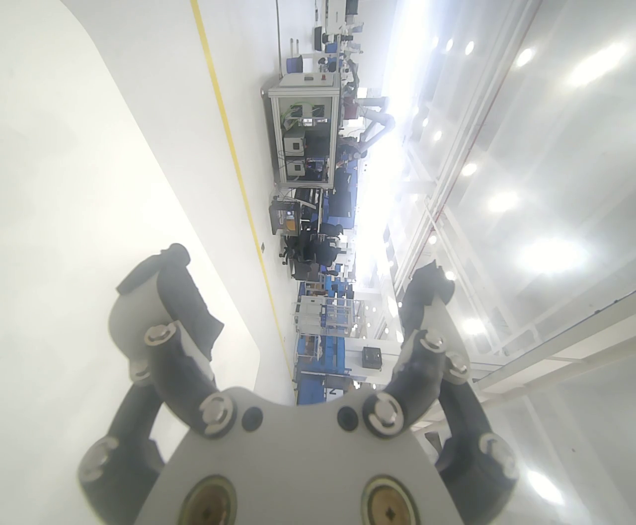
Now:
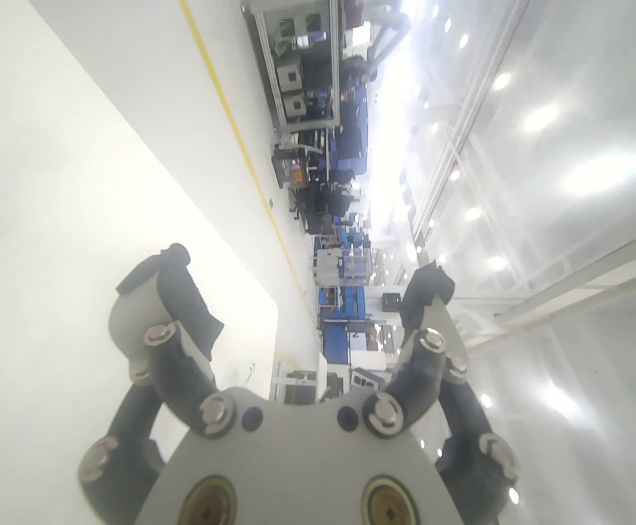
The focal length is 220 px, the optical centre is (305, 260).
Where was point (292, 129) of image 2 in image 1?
[291, 185]
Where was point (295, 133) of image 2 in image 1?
[293, 189]
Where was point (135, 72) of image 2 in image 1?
[165, 132]
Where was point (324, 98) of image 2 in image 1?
[321, 164]
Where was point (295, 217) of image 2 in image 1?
[283, 261]
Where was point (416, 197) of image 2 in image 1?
[398, 255]
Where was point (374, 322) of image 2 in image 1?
[353, 378]
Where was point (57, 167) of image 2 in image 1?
[124, 237]
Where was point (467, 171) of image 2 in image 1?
[442, 238]
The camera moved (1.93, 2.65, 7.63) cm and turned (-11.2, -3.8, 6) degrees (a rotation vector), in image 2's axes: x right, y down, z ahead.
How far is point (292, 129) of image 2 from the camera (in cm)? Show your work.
Same point in image 1: (291, 185)
Lens distortion: small
With the camera's turn undone = (291, 185) rotated by (11.2, 3.8, -6) degrees = (294, 135)
Shift in y = 135 − 129 = 6 px, too small to triangulate
Depth ≈ 300.6 cm
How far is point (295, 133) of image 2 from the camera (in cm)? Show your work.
Same point in image 1: (293, 189)
Lens distortion: small
With the camera's turn undone = (293, 189) rotated by (11.2, 3.8, -6) degrees = (297, 139)
Shift in y = 139 − 133 = 6 px, too small to triangulate
Depth ≈ 315.5 cm
